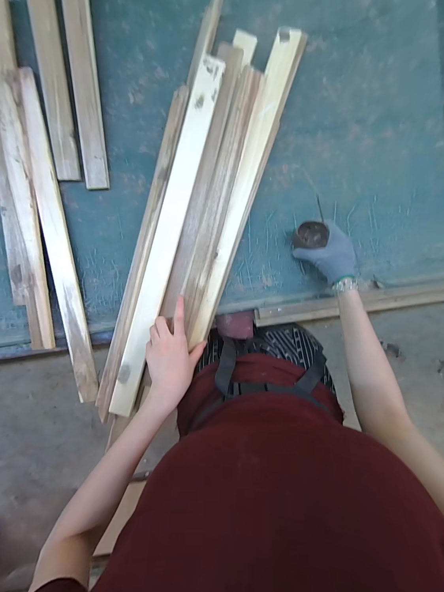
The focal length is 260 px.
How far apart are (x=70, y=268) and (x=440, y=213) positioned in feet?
2.365

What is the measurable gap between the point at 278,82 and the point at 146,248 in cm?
35.8

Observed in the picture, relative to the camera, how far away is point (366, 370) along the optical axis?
1.201ft

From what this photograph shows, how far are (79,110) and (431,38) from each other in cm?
64.7

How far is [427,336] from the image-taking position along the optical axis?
1.368 metres

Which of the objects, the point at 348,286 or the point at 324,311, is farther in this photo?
the point at 324,311

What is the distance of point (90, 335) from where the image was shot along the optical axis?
51.9 cm

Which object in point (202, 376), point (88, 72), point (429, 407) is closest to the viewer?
point (202, 376)

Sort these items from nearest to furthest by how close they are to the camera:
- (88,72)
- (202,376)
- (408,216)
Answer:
(202,376)
(88,72)
(408,216)

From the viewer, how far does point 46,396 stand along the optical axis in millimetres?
1321

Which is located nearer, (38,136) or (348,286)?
(348,286)

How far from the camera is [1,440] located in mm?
1354

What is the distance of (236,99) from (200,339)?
1.330 ft

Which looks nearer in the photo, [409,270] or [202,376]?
[202,376]

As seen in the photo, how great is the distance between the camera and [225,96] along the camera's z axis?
1.372 feet

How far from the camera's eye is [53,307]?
499 mm

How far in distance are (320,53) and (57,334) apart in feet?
2.369

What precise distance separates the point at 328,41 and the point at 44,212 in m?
0.606

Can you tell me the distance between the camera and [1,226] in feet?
1.603

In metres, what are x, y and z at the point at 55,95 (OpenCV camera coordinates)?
(-0.291, -0.350, 0.449)

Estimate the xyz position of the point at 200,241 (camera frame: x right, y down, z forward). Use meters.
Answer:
(-0.036, -0.091, 0.433)

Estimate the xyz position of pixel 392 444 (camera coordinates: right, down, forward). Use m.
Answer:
(0.188, 0.162, 0.283)

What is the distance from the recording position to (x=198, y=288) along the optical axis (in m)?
0.447
